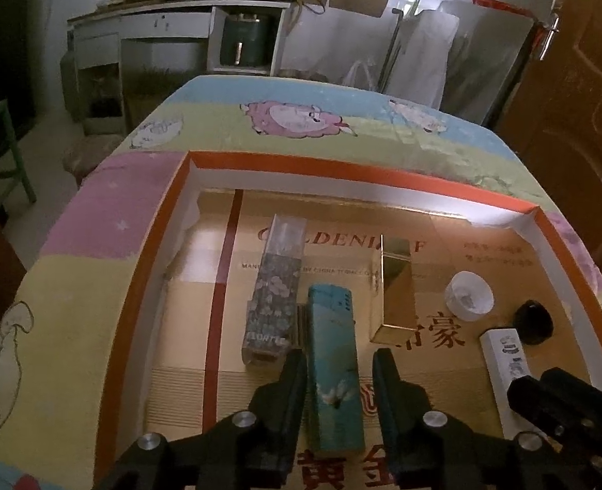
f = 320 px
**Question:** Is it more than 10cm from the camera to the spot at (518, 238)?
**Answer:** yes

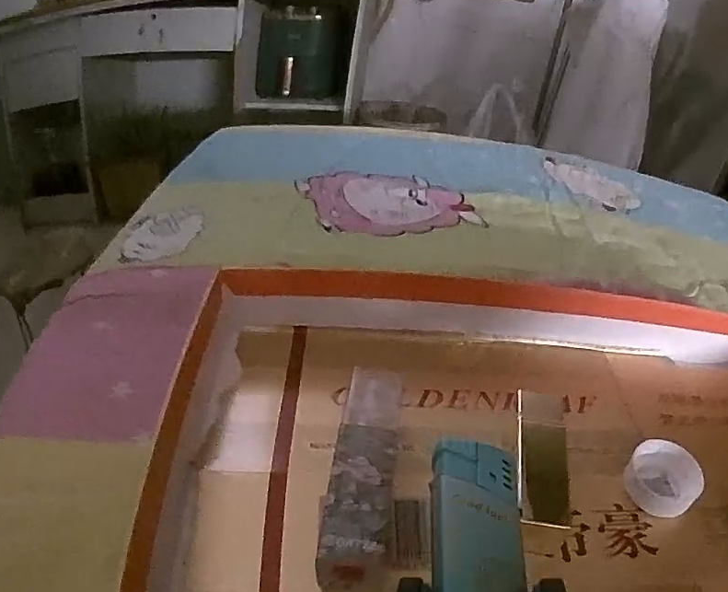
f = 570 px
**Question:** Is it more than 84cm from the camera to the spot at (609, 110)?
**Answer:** yes

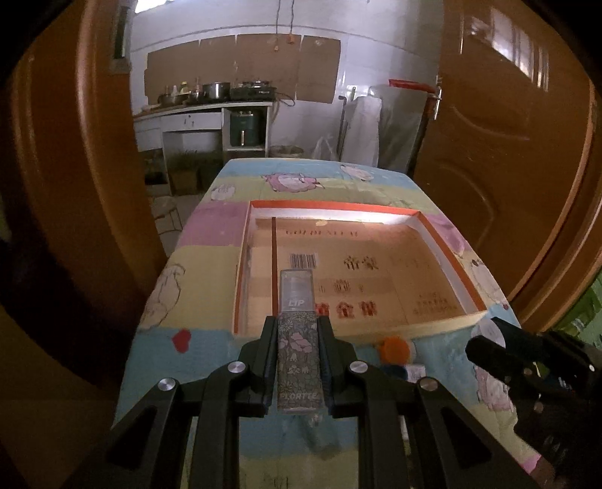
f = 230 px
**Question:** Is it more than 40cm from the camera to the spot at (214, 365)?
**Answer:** no

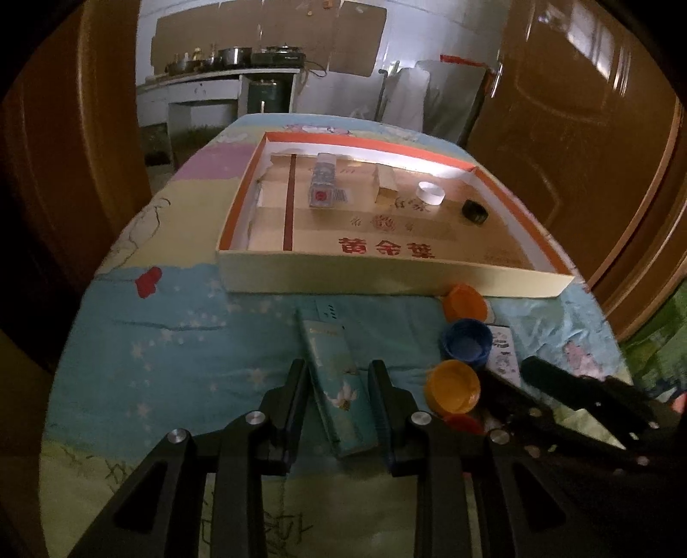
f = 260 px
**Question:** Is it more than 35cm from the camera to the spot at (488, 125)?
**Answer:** yes

